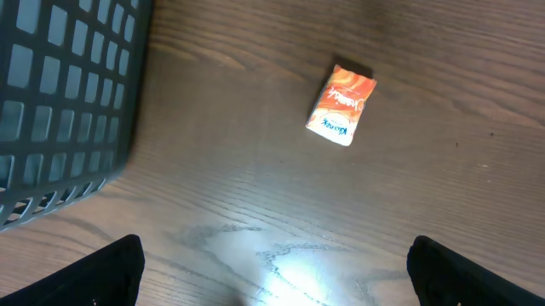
[request] The packet: how far in front of the fingers, along the direction the hand points, in inches? Answer in a sentence.
[reply] The forward distance from the fingertips along the approach axis to the packet is 8.4 inches.
[request] Is the packet further left than the gripper is?
[reply] no
[request] wrist view, how much up or down to line the jaws with the packet, in inches? Answer in a sentence.
[reply] In the gripper frame, the packet's up/down displacement from the approach line is 0.3 inches up.
